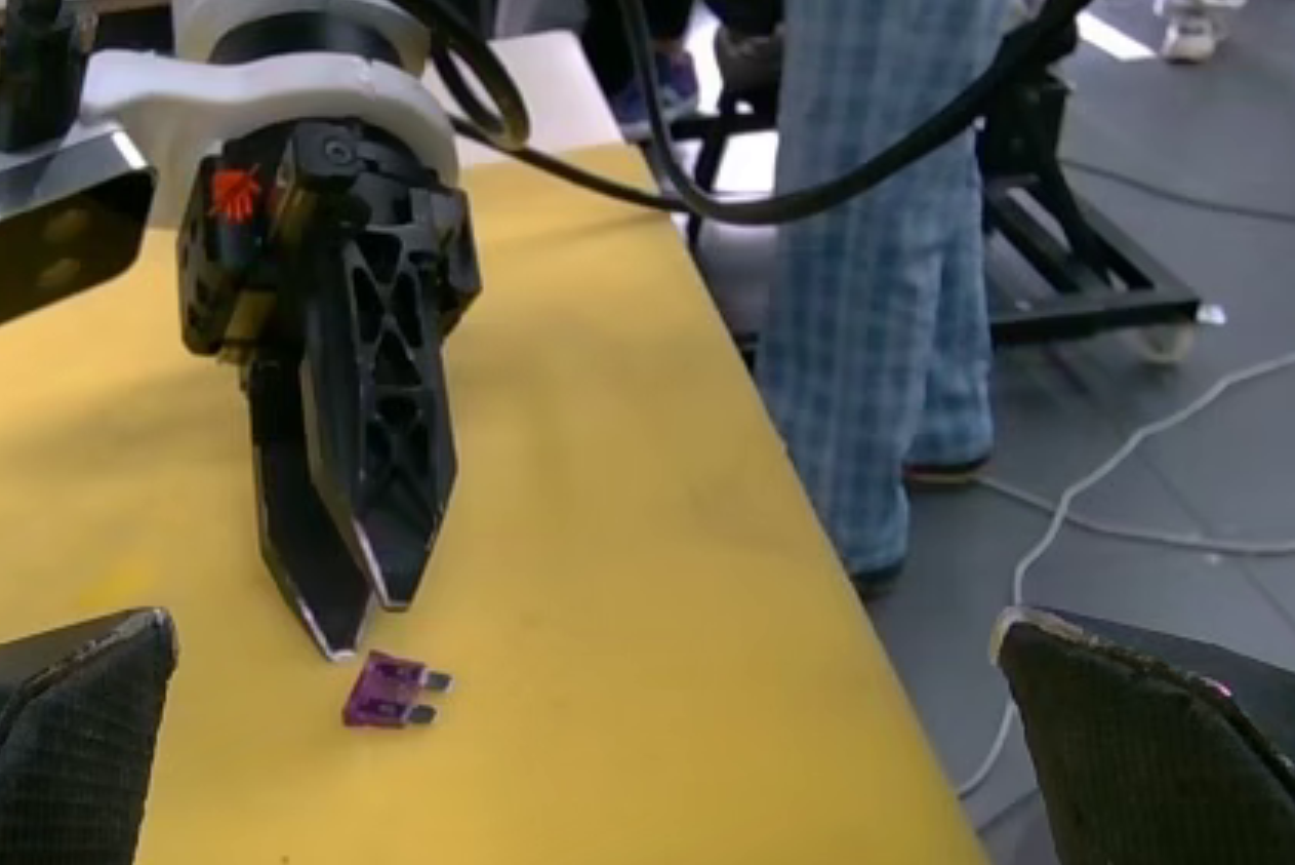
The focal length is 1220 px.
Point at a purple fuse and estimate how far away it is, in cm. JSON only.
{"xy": [389, 697], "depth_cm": 24.7}
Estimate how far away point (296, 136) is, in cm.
24.7
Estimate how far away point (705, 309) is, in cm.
37.5
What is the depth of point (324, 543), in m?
0.28
